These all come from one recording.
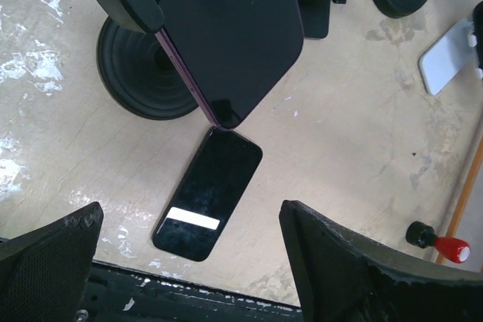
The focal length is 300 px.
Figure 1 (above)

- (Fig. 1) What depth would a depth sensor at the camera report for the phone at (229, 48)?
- roughly 12.8 centimetres
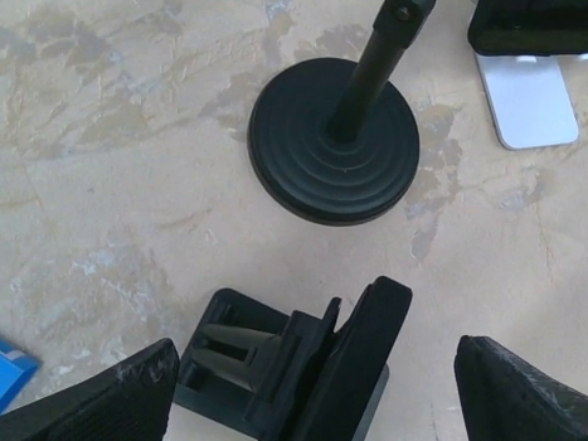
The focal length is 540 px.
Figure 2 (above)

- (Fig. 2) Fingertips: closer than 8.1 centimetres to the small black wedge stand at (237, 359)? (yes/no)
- no
